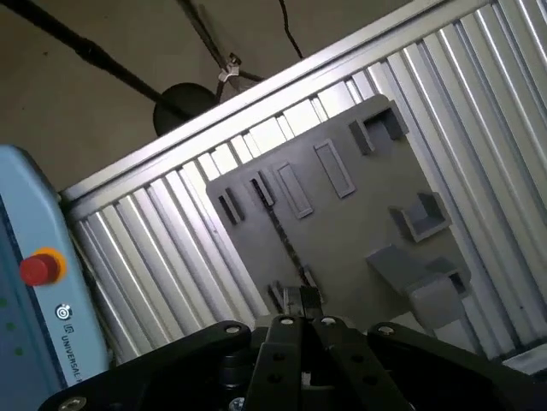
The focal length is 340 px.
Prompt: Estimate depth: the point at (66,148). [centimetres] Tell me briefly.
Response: Maybe 114.7 cm.

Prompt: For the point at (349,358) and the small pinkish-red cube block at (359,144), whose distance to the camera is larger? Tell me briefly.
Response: The camera can't see the small pinkish-red cube block from here.

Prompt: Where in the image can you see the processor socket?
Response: I can't tell, because I don't see any processor socket.

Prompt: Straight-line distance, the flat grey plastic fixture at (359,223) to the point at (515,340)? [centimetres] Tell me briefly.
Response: Just about 21.4 cm.

